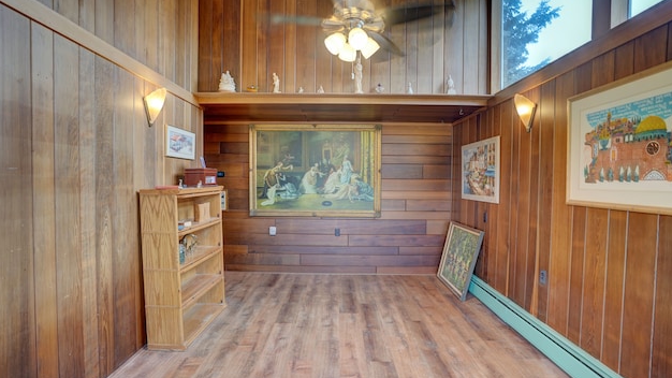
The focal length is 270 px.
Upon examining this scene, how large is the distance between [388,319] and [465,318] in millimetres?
781

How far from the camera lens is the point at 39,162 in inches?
55.2

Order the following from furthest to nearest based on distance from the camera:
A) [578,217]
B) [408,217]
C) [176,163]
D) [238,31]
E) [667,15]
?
[408,217]
[238,31]
[176,163]
[578,217]
[667,15]

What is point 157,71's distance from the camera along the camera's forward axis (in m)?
2.37

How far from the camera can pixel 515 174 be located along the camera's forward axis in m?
2.58

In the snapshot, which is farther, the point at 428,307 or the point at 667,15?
the point at 428,307

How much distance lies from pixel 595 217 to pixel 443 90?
207 centimetres

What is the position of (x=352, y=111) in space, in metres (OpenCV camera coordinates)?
(0.20, -0.96, 3.29)

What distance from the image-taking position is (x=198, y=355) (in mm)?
2102

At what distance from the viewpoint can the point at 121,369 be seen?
76.2 inches

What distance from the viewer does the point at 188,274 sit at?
2.74 metres

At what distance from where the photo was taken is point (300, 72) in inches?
130

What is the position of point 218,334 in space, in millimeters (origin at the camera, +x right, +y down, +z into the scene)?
(-1052, 1299, 2378)

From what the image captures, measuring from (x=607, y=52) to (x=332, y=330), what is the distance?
286cm

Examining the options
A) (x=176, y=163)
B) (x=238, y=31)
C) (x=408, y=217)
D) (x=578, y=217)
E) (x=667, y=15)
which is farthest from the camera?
(x=408, y=217)

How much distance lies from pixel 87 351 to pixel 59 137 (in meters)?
1.35

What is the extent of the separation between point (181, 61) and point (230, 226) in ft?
7.12

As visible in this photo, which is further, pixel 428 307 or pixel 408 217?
pixel 408 217

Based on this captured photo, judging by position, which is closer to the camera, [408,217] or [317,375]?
[317,375]

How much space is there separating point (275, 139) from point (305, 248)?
64.0 inches

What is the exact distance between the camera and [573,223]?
6.40 feet

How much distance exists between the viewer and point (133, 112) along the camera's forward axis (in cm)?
205

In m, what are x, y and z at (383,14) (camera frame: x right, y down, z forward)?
(0.58, -2.12, 3.26)
